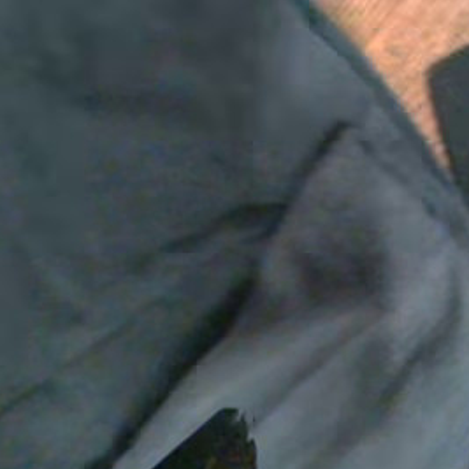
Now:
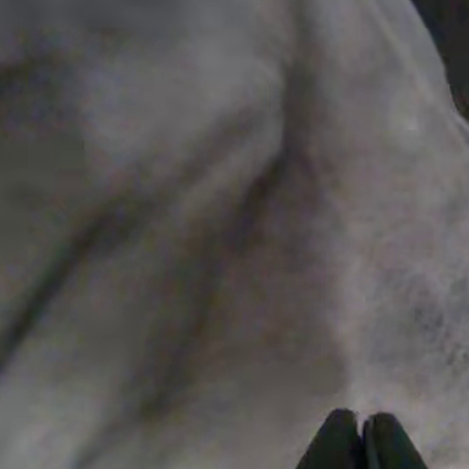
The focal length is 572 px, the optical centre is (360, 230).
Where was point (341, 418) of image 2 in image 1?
on the gripper
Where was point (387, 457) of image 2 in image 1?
on the gripper
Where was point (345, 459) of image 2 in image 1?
on the gripper
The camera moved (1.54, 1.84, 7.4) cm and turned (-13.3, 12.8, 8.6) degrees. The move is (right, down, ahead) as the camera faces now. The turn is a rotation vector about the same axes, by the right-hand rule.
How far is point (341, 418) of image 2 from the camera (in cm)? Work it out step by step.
Same point in image 1: it moves with the camera, so can't triangulate
Depth by eye ≈ 8.7 cm
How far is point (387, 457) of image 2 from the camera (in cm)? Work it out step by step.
Same point in image 1: it moves with the camera, so can't triangulate
Depth by eye ≈ 7.4 cm
